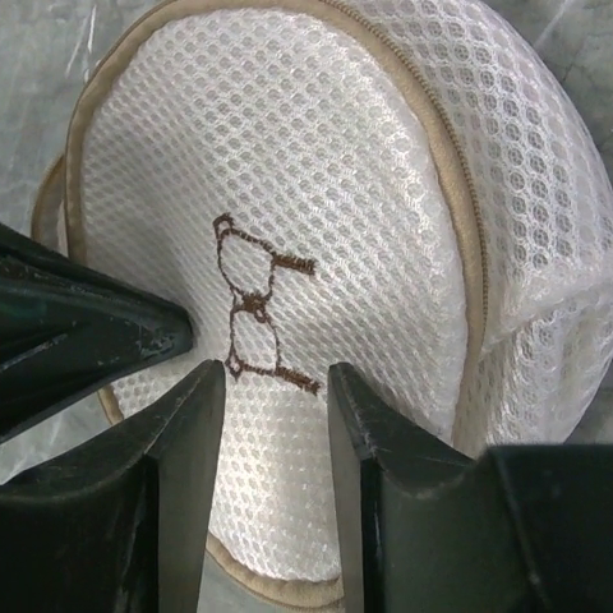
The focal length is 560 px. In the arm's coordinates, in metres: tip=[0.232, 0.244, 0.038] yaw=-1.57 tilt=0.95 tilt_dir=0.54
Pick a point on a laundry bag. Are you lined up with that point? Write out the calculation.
Laundry bag: pixel (326, 175)
Where the gripper would land, going straight down: (298, 367)
Offset right in the image ≈ 0.015 m
Offset up in the image ≈ 0.051 m
Image right, in the arm's axes = (cos(yaw), sin(yaw)) = (cos(-1.57), sin(-1.57)) = (0.001, -1.000)
Image up, in the arm's axes = (-sin(yaw), cos(yaw)) = (1.000, 0.001)
Move = offset right × image right + offset up × image up = 0.015 × (0.001, -1.000) + 0.051 × (1.000, 0.001) = (0.051, -0.015) m
Target = tip + move = (0.232, 0.244) + (0.051, -0.015) = (0.283, 0.229) m
Distance to move = √(0.051² + (-0.015)²) = 0.053 m
Lined up (within 0.02 m)? 0.053 ≥ 0.02, so no
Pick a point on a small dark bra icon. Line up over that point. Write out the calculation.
Small dark bra icon: pixel (252, 262)
Where the gripper would land, going straight down: (298, 367)
Offset right in the image ≈ -0.013 m
Offset up in the image ≈ 0.029 m
Image right, in the arm's axes = (cos(yaw), sin(yaw)) = (cos(-1.57), sin(-1.57)) = (0.001, -1.000)
Image up, in the arm's axes = (-sin(yaw), cos(yaw)) = (1.000, 0.001)
Move = offset right × image right + offset up × image up = -0.013 × (0.001, -1.000) + 0.029 × (1.000, 0.001) = (0.029, 0.013) m
Target = tip + move = (0.232, 0.244) + (0.029, 0.013) = (0.261, 0.257) m
Distance to move = √(0.029² + 0.013²) = 0.032 m
Lined up already (within 0.02 m)? 0.032 ≥ 0.02, so no
